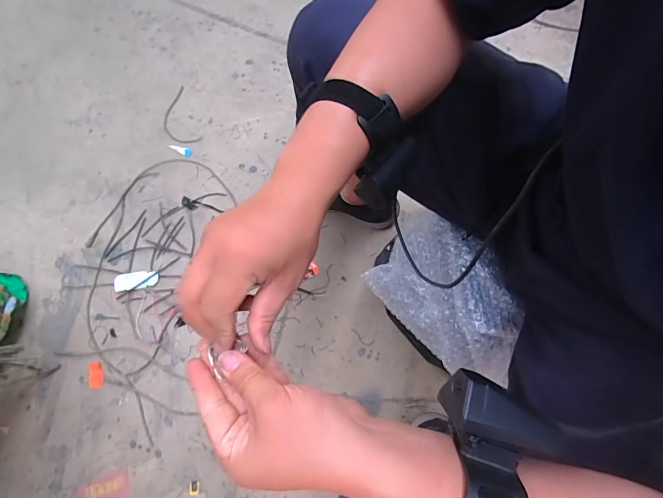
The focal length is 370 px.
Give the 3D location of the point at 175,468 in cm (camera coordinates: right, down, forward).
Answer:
(-29.6, 41.5, 70.9)

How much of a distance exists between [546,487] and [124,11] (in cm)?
137.6

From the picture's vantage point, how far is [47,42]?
105.3cm

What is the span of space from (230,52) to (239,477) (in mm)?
1025

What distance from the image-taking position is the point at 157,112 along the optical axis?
95.1cm

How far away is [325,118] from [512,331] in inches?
16.16

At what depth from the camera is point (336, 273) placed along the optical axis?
82.9 centimetres

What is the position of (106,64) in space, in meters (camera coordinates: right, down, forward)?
(-0.632, -0.517, 1.053)

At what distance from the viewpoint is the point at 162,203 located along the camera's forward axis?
881 mm

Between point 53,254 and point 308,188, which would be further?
point 53,254

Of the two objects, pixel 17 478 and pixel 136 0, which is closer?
pixel 17 478

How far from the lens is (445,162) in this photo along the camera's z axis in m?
0.428

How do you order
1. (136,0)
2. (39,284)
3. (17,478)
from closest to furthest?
(17,478) < (39,284) < (136,0)

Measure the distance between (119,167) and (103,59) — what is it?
1.322ft

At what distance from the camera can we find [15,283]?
2.623ft

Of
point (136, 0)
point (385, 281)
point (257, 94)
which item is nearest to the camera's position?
point (385, 281)

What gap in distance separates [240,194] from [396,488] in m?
0.753

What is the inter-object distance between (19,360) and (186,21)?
0.925 meters

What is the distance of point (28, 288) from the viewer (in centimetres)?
81.4

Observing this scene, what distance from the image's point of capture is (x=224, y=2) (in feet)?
3.405

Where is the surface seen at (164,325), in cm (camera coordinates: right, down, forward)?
(-35.0, 16.0, 78.6)

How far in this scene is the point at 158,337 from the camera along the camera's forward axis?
77.7cm

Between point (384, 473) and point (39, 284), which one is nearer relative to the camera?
point (384, 473)
